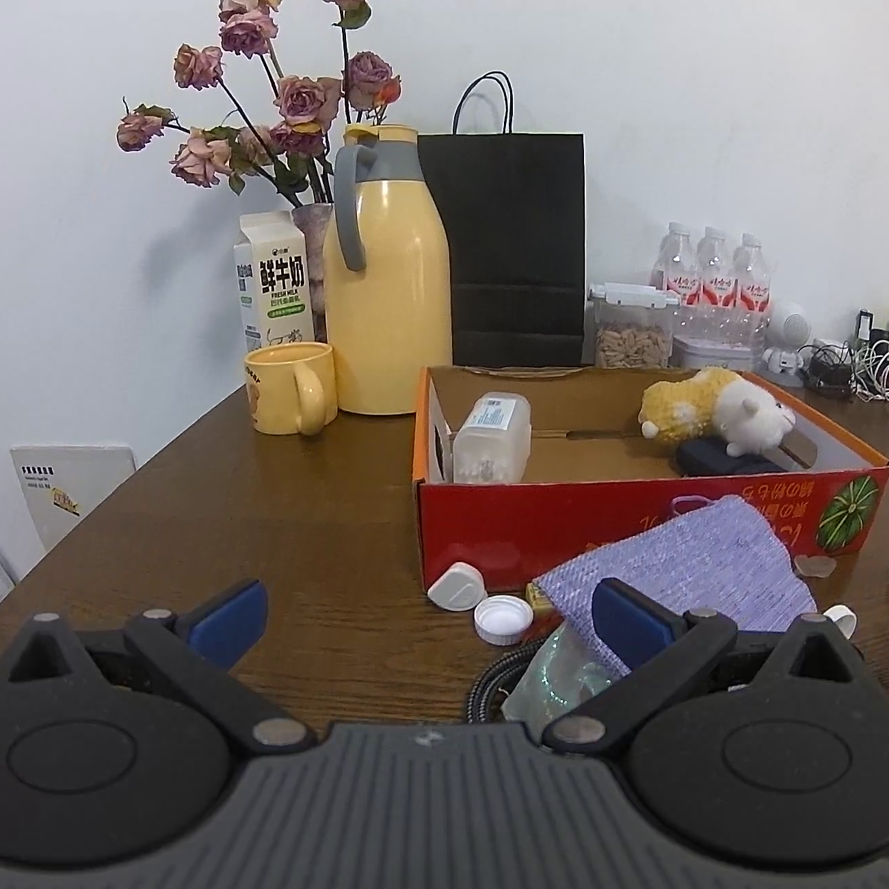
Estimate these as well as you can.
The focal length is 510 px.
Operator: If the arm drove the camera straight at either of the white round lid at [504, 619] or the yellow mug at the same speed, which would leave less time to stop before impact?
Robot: the white round lid
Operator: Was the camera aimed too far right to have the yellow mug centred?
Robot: yes
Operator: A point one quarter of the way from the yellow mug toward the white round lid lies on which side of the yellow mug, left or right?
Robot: right
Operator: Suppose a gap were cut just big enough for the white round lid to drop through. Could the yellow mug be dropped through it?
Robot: no
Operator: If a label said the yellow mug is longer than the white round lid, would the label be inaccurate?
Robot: no
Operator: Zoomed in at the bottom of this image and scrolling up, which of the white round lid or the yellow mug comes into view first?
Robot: the white round lid
